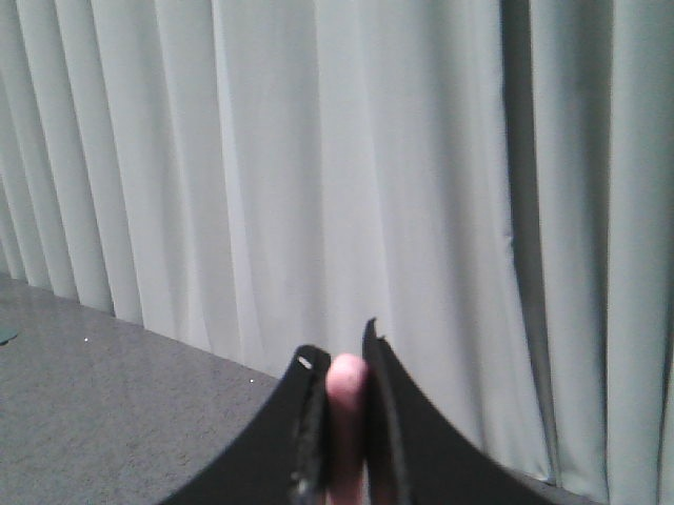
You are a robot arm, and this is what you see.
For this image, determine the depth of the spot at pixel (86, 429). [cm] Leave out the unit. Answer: 77.6
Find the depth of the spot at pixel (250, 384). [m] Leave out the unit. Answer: 0.872
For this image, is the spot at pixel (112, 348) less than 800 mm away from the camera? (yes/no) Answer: No.
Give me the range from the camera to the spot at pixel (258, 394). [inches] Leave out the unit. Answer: 33.2
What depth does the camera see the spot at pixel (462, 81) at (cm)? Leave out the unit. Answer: 58.1
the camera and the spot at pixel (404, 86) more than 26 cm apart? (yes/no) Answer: Yes.
